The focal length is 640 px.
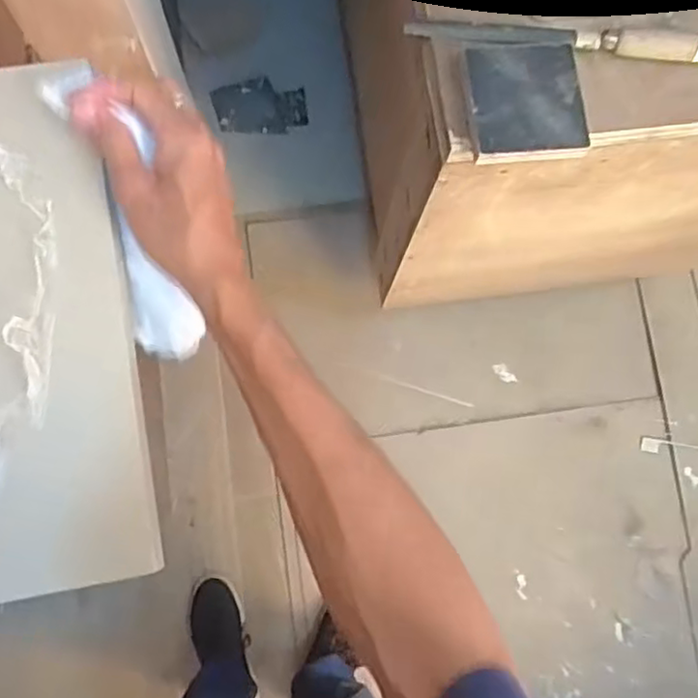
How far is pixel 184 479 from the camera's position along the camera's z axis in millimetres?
1365

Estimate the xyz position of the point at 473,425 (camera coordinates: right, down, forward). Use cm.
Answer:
(27.1, 16.8, 140.3)

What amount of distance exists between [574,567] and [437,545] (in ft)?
3.717

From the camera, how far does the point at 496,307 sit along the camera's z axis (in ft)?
4.521

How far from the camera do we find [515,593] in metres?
1.342

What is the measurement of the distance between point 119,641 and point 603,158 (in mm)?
1251

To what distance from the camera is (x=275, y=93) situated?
4.905ft

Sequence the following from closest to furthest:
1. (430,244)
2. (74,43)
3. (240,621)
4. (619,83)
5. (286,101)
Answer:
(619,83) < (74,43) < (430,244) < (240,621) < (286,101)

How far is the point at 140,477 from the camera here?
351 millimetres

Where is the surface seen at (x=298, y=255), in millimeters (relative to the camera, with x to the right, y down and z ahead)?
(-113, -208, 1436)

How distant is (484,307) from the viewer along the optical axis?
137.0cm

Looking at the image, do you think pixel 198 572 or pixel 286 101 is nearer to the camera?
pixel 198 572

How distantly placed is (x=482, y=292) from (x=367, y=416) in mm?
349

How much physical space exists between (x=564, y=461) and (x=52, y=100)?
1250 millimetres

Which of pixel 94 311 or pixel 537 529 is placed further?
pixel 537 529

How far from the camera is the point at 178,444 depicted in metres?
1.368

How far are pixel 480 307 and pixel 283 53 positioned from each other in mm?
751

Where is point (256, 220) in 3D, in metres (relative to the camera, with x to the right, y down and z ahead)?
(-0.212, -0.294, 1.475)

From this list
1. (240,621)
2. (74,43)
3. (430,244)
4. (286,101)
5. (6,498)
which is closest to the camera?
(6,498)

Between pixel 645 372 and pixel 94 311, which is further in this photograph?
pixel 645 372

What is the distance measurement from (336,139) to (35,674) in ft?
4.329

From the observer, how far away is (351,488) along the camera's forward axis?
1.129 feet

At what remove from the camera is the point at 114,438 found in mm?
351
